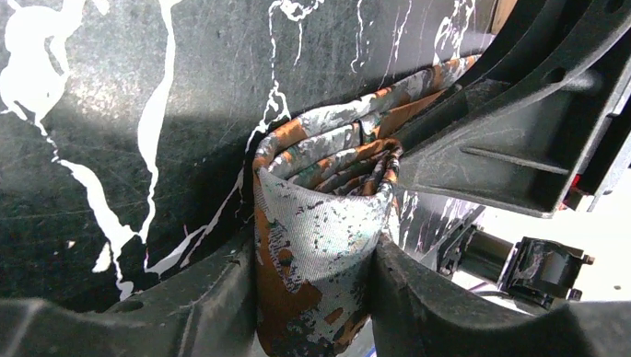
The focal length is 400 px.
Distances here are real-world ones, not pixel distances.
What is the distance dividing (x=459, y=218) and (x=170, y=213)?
17.49 inches

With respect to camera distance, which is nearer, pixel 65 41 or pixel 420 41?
pixel 65 41

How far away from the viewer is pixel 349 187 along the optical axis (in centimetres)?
15.5

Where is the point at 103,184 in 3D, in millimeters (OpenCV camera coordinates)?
(-50, 1, 94)

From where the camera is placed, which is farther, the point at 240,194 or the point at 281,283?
the point at 240,194

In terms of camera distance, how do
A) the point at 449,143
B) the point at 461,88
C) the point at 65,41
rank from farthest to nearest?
1. the point at 461,88
2. the point at 449,143
3. the point at 65,41

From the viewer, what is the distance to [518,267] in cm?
48.1

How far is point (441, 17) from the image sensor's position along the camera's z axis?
228 mm

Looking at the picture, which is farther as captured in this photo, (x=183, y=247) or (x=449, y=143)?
(x=449, y=143)

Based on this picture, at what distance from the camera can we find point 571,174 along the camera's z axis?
172 mm

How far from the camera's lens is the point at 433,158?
17.1 cm

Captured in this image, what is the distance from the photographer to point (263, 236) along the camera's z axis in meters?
0.11

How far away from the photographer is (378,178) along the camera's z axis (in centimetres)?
14.3

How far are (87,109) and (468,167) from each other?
0.15 m

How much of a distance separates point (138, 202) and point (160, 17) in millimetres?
46

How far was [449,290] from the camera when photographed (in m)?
0.08

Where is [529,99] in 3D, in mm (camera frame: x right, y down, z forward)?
(87, -32, 162)

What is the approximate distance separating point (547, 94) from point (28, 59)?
17.2 cm

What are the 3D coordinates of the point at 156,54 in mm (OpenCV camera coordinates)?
(-37, -29, 94)

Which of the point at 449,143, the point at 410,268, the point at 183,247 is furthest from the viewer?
the point at 449,143

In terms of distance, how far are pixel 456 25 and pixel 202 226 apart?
0.689 feet

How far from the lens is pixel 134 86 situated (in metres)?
0.09

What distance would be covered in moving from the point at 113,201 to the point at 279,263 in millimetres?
46
